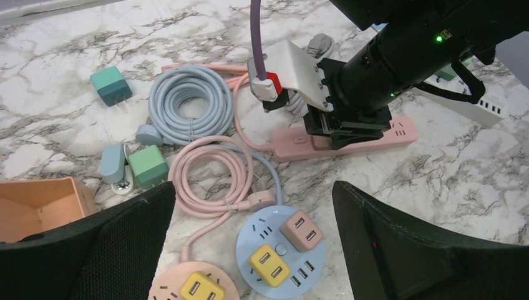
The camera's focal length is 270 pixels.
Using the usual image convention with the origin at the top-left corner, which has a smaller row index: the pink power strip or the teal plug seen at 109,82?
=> the teal plug
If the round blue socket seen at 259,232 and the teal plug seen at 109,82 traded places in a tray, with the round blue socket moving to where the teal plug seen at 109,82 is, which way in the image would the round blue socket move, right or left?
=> left
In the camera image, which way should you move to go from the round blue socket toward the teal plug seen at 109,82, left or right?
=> left
